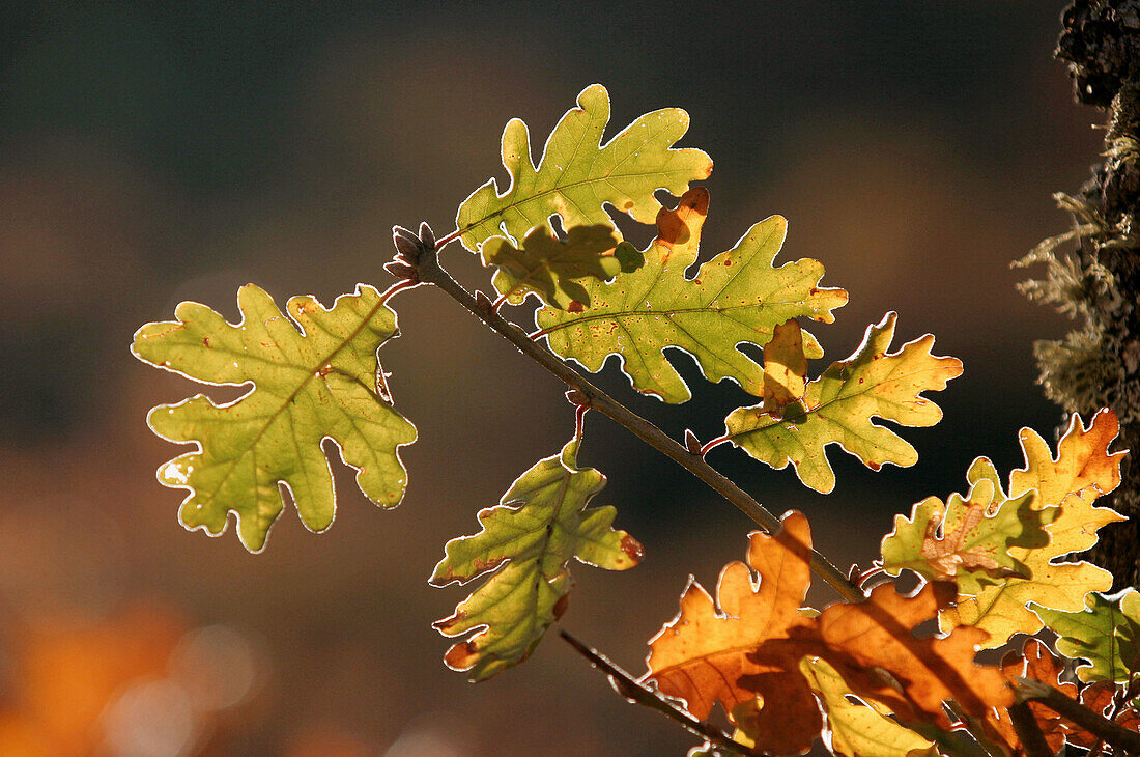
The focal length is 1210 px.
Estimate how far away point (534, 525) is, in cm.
29.4
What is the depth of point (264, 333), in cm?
31.1
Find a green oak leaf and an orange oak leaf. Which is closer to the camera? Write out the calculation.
Green oak leaf: at (693, 306), depth ≈ 32.7 cm
Orange oak leaf: at (1064, 529), depth ≈ 29.2 cm
Depths: 29.2 < 32.7
Closer to the camera: orange oak leaf
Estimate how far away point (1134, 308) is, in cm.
40.6
